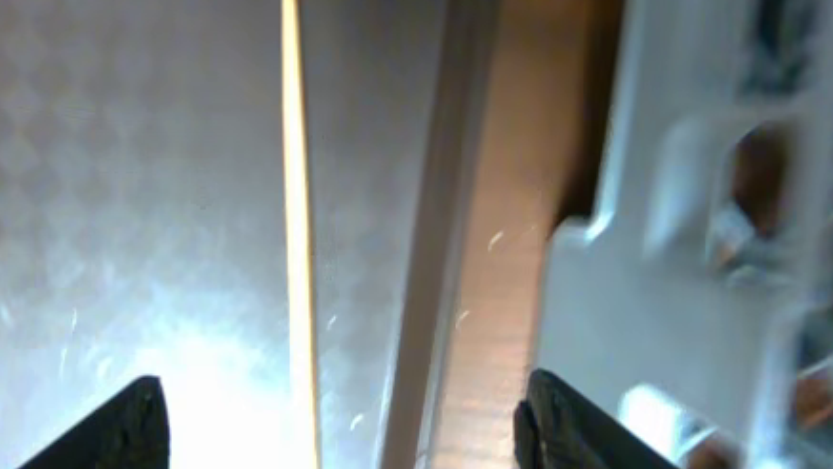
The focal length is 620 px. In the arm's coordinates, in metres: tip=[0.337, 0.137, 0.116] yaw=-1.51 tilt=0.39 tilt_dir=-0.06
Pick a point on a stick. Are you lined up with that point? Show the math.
Stick: pixel (304, 344)
Spot straight below the gripper: (318, 286)
Gap right in the image: about -0.004 m
Gap up in the image: about -0.020 m
Image right, in the arm's axes = (cos(yaw), sin(yaw)) = (cos(-1.51), sin(-1.51)) = (0.061, -0.998)
Image up, in the arm's axes = (-sin(yaw), cos(yaw)) = (0.998, 0.061)
Move = gap right * image right + gap up * image up = -0.004 * (0.061, -0.998) + (-0.020) * (0.998, 0.061) = (-0.020, 0.003) m
New position = tip + move = (0.337, 0.137) + (-0.020, 0.003) = (0.317, 0.140) m
Length of the move = sqrt((-0.020)^2 + 0.003^2) = 0.02022 m
Lined up (within 0.02 m)? 0.02022 >= 0.02, so no
